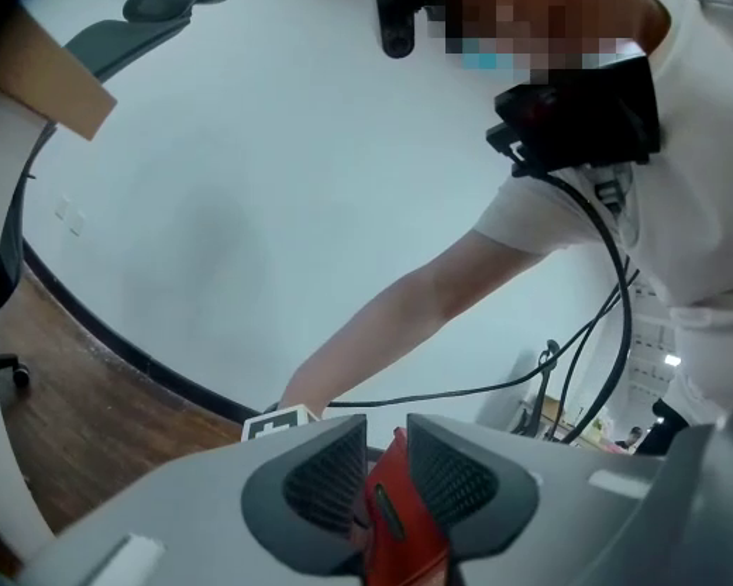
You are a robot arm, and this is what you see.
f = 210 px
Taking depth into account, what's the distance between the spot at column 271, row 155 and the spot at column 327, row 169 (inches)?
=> 8.2 inches
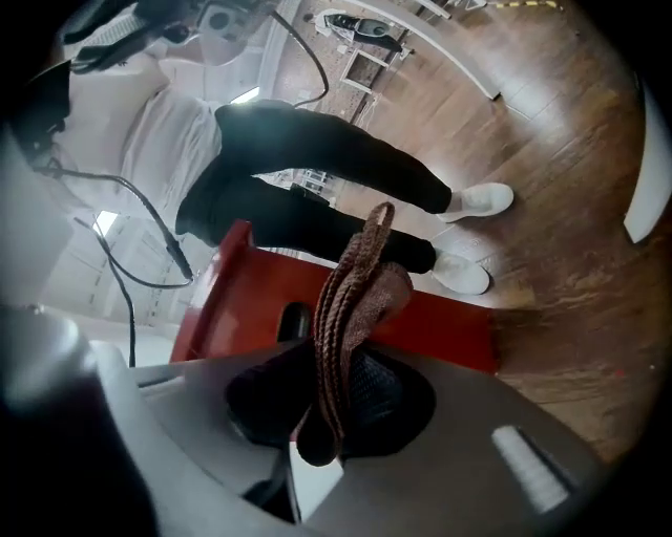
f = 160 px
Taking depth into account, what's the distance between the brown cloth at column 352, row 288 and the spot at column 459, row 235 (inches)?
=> 20.4 inches
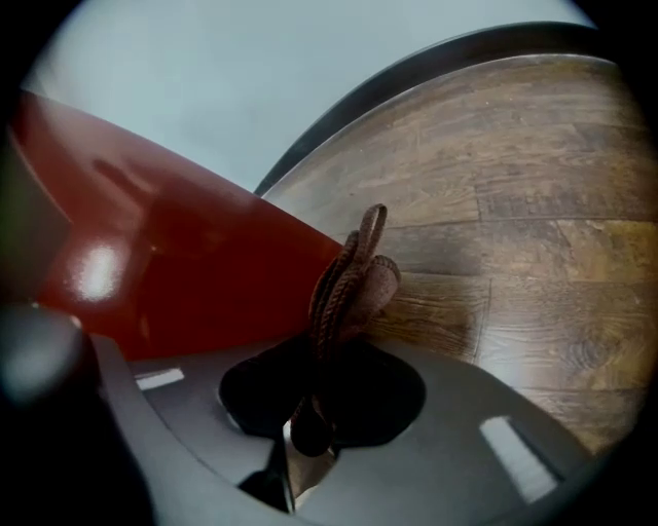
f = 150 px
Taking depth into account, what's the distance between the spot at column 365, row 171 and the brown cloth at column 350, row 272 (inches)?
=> 10.3 inches
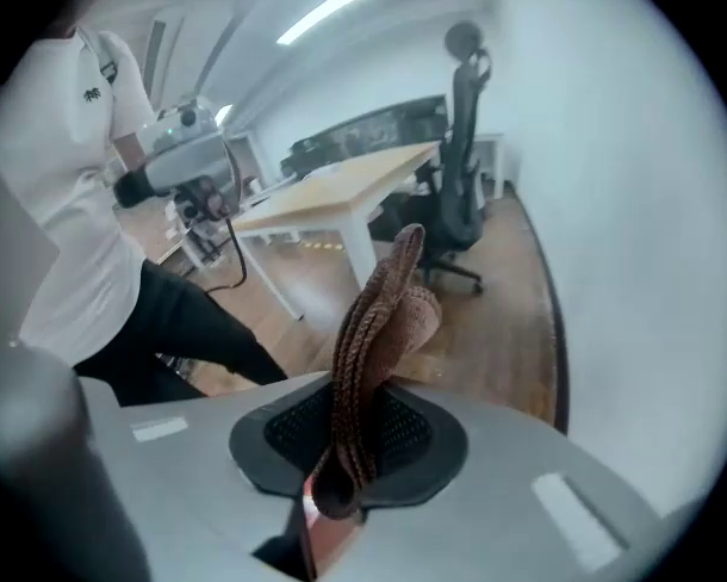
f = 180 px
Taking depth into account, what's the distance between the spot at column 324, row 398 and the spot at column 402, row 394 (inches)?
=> 1.6 inches
